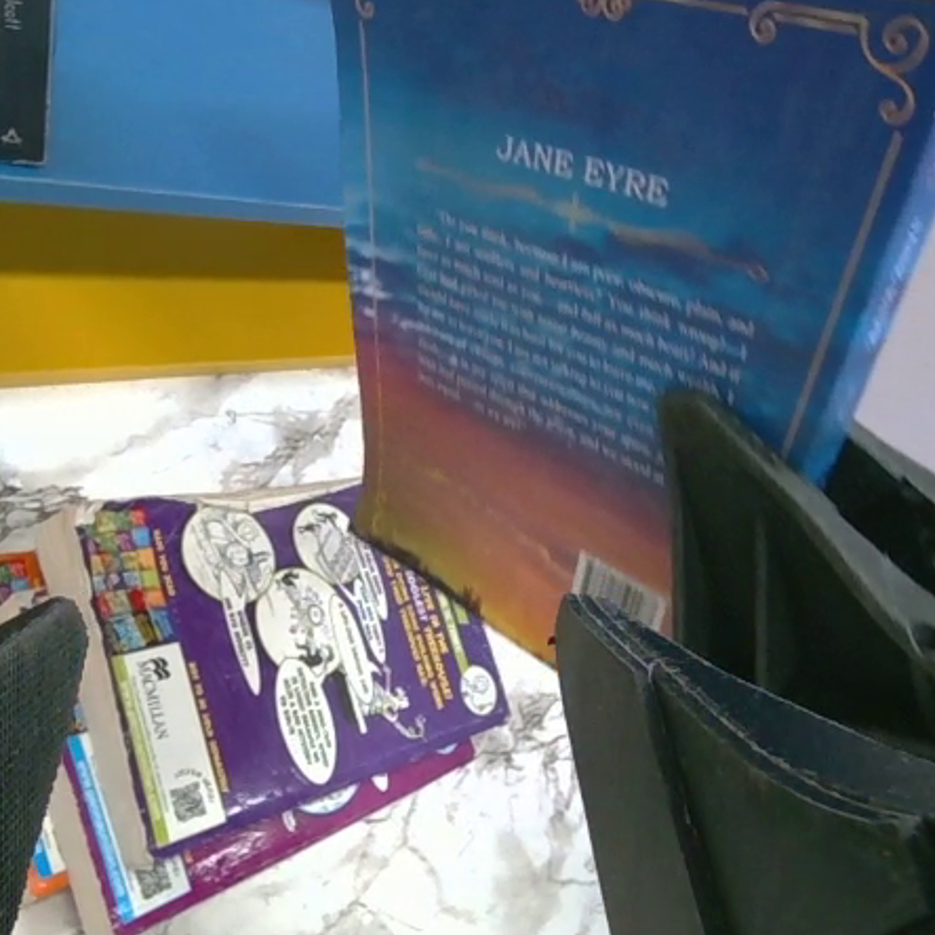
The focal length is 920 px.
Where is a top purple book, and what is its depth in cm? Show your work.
Pixel: (300, 660)
Opposite edges: (264, 508), (331, 791)
Apparent size = √((331 - 264)² + (791 - 508)²) = 291 px
Actual size ≈ 11.9 cm
Depth = focal length × actual size / apparent size = 920 × 11.9 / 291 = 37.6 cm
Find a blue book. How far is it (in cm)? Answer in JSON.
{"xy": [647, 163], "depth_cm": 20.4}
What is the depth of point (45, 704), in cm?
13.2
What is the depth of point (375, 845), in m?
0.45
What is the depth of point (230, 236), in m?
0.55
